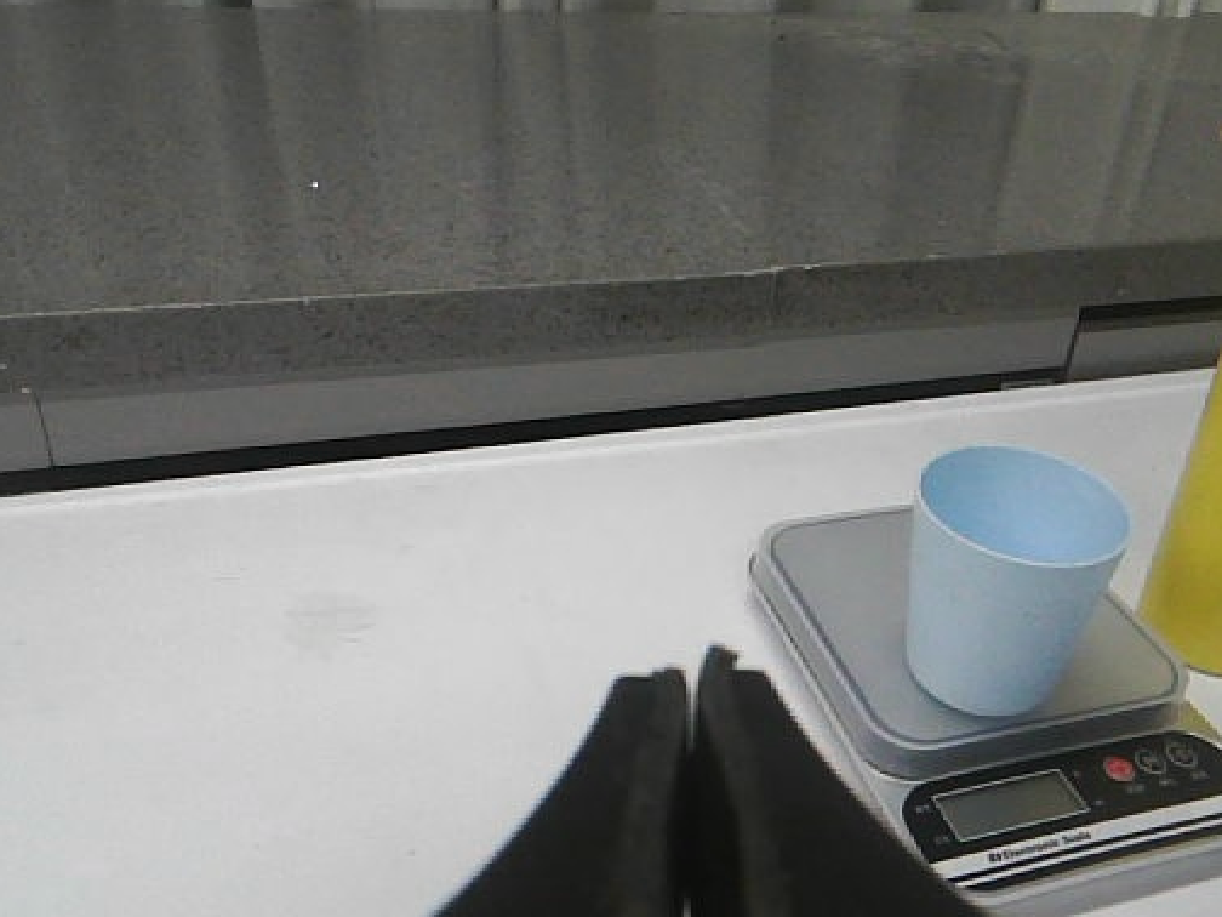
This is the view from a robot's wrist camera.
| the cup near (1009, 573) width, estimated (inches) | 2.7 |
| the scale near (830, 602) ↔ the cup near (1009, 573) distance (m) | 0.118 |
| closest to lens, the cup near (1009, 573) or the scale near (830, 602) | cup |
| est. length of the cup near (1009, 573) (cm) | 10.1 |
